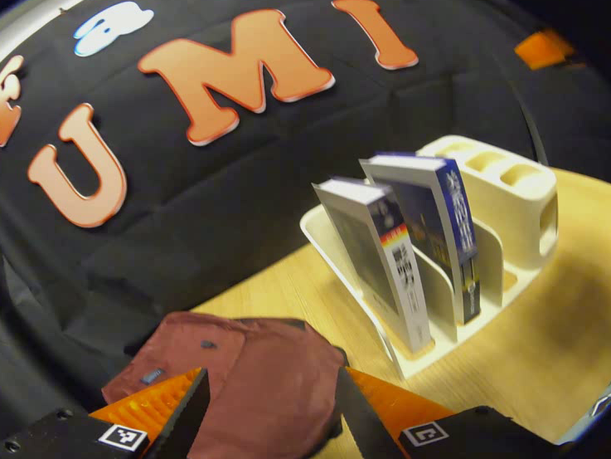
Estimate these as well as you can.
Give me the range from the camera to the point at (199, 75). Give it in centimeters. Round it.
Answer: 44 centimeters
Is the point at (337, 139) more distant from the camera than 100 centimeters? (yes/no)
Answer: No
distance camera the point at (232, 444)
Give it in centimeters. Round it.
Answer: 22 centimeters
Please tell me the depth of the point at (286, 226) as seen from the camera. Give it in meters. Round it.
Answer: 0.68 meters
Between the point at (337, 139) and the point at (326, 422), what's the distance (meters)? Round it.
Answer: 0.59 meters
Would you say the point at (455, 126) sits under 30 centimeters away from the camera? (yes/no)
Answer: No
